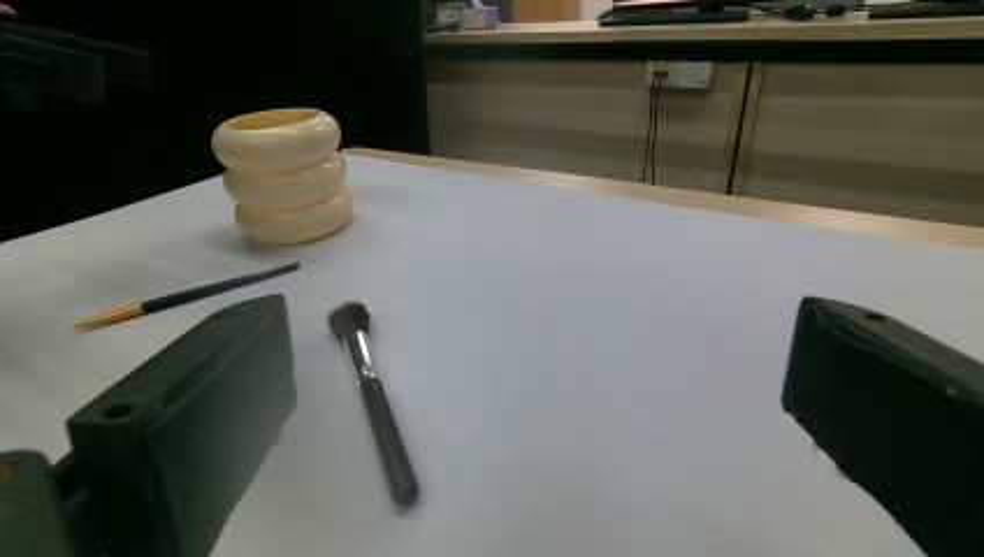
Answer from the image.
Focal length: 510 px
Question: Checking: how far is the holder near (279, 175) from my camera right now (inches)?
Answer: 15.7

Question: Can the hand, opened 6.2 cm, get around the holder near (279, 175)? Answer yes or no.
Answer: no

